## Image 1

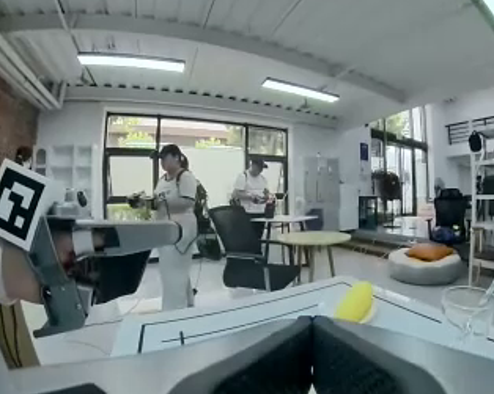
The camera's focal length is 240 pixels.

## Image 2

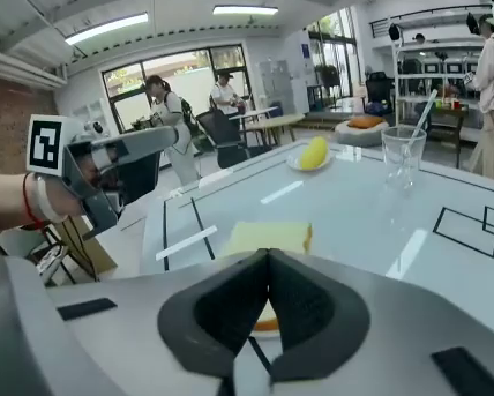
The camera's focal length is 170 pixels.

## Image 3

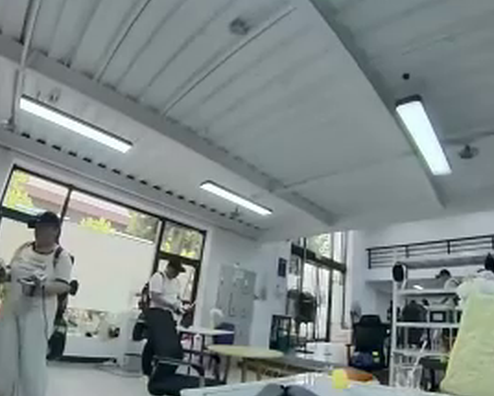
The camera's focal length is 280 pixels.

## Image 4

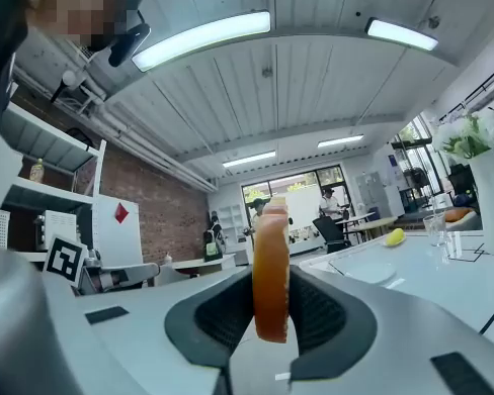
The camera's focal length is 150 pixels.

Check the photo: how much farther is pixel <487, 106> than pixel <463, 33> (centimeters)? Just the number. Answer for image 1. 238
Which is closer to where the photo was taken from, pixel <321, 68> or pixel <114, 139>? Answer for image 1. pixel <321, 68>
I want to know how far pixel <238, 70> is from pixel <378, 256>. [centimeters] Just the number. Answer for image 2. 508
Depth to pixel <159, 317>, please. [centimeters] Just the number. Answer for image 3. 202
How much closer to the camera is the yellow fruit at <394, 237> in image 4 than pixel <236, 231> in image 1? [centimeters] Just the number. 153
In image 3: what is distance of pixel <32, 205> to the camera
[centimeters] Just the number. 378
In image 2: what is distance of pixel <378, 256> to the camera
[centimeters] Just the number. 18
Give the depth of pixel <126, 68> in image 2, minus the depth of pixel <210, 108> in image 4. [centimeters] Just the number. 73
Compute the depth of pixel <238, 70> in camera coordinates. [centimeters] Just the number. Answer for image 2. 387
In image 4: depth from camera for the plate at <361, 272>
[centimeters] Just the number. 38
